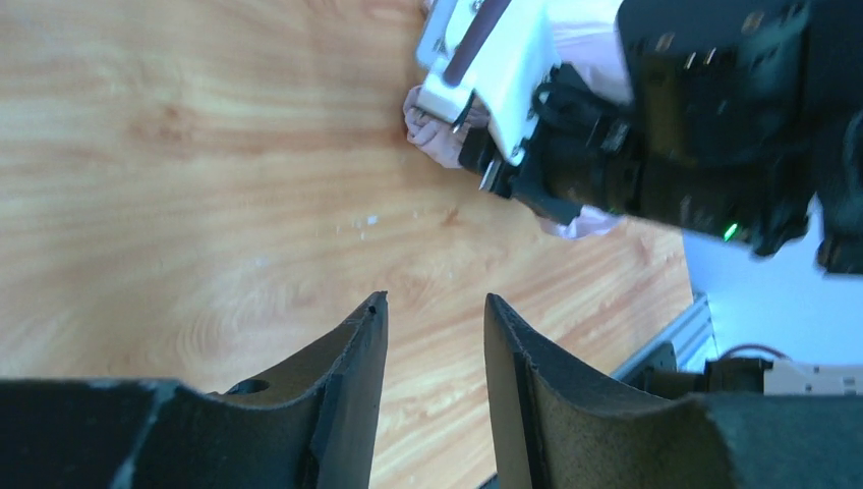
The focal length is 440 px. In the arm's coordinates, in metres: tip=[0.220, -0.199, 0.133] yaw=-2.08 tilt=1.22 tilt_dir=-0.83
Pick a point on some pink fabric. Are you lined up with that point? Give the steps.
Pink fabric: at (439, 143)
Spot straight below the gripper: (280, 313)
Offset right in the image: about 0.083 m
Offset up in the image: about 0.116 m
Image right, in the arm's axes = (cos(yaw), sin(yaw)) = (cos(-2.08), sin(-2.08)) = (-0.487, -0.873)
Image up, in the arm's axes = (-sin(yaw), cos(yaw)) = (0.873, -0.487)
Move = offset right * image right + offset up * image up = 0.083 * (-0.487, -0.873) + 0.116 * (0.873, -0.487) = (0.061, -0.129) m
Goal = tip + move = (0.220, -0.199) + (0.061, -0.129) = (0.281, -0.328) m
Length of the move = sqrt(0.061^2 + (-0.129)^2) = 0.143 m
Lined up (within 0.02 m)? 0.143 >= 0.02, so no
